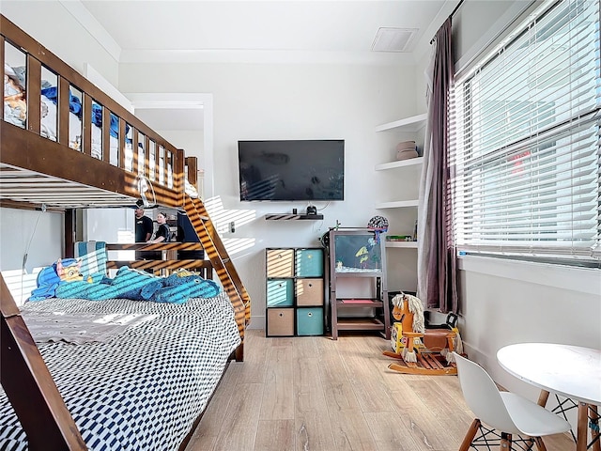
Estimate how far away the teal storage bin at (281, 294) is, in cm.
359.0
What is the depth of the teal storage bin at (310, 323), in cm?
359.0
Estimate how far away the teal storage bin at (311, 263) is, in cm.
359.6
